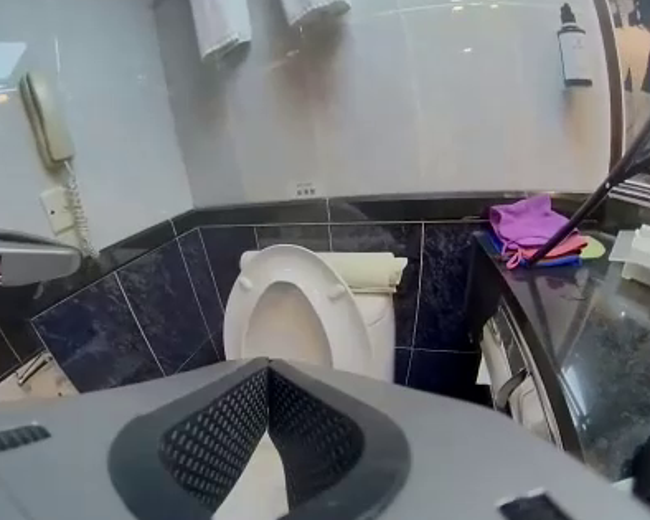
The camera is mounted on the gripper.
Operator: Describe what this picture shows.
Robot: A bathroom with a toilet whose seat is raised, a wall phone on the left, hanging white towels, and a dark counter on the right holding some colourful cloths, seen past a grey device in the foreground.
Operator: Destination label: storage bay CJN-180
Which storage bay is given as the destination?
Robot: Storage bay CJN-180
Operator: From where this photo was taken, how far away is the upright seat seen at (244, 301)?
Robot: Approx. 560 millimetres
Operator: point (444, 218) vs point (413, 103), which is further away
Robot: Point (444, 218)
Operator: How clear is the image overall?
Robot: The scene is fairly well lit and easy to make out, though the image looks a little soft.
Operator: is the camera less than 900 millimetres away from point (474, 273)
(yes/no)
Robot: Yes
